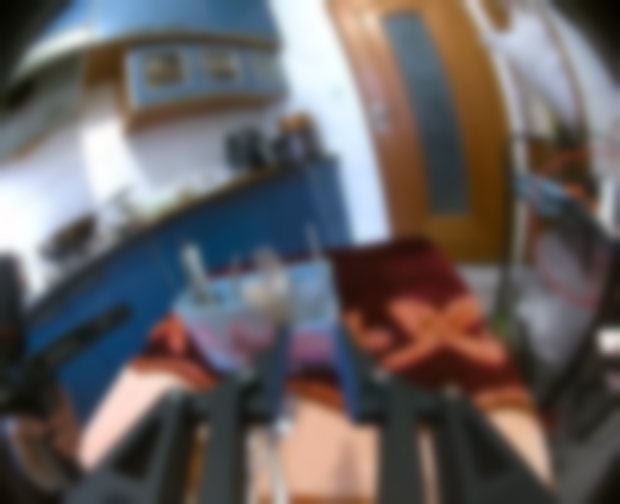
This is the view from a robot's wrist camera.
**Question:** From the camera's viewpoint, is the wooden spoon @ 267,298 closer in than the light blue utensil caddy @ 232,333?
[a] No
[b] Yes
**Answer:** b

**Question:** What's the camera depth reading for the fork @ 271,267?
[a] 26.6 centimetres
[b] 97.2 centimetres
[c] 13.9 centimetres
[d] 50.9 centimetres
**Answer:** a

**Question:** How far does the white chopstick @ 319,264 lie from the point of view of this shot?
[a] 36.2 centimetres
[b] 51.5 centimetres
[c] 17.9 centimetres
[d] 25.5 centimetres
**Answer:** d

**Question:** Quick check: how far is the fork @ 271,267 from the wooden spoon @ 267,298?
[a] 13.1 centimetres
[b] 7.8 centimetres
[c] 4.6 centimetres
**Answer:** b

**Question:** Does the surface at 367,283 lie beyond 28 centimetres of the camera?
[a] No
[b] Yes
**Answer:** b

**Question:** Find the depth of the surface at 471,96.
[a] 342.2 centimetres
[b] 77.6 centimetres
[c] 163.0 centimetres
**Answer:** b

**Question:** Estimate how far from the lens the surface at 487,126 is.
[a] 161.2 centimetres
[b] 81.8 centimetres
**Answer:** b

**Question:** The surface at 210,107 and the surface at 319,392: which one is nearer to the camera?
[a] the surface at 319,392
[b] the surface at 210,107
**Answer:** a

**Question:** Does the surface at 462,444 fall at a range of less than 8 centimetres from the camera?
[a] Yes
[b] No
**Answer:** a

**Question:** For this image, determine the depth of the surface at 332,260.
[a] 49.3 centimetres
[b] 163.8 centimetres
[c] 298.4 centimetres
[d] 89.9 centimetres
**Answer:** a

